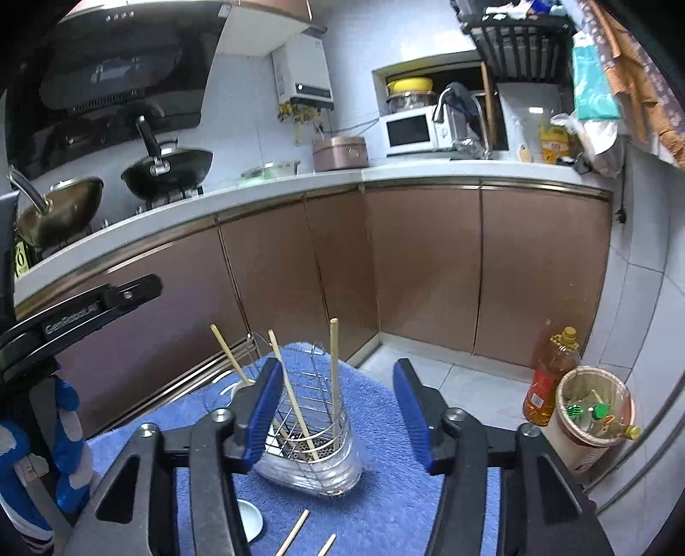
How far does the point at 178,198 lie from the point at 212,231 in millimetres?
327

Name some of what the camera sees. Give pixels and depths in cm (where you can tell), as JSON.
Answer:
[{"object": "towel", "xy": [381, 432], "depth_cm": 31.4}, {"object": "microwave", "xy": [411, 131], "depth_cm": 117.4}, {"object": "holder", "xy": [313, 424]}, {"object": "white spoon", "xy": [251, 520]}, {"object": "rice cooker", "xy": [341, 152], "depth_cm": 120.3}, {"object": "waste bin", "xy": [593, 415]}]

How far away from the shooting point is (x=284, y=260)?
738mm

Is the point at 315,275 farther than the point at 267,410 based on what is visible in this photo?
Yes

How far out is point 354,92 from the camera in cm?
125.6

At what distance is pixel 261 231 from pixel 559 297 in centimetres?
93.2

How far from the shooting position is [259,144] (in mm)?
1159

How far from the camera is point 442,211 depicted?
2.628ft

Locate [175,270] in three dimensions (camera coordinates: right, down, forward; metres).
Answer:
(-0.358, -0.060, 0.497)

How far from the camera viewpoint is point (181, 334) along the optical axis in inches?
20.77

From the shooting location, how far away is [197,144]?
91.4 cm

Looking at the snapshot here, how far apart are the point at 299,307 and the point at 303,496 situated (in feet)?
2.001

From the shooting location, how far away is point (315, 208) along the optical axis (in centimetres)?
79.1

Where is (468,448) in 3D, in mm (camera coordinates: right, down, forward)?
(38, 44, 61)

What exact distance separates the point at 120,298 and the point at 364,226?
3.105 ft

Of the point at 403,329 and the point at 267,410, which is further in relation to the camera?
the point at 403,329

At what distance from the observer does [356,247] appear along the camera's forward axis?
38.85 inches

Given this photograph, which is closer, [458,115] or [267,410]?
[267,410]
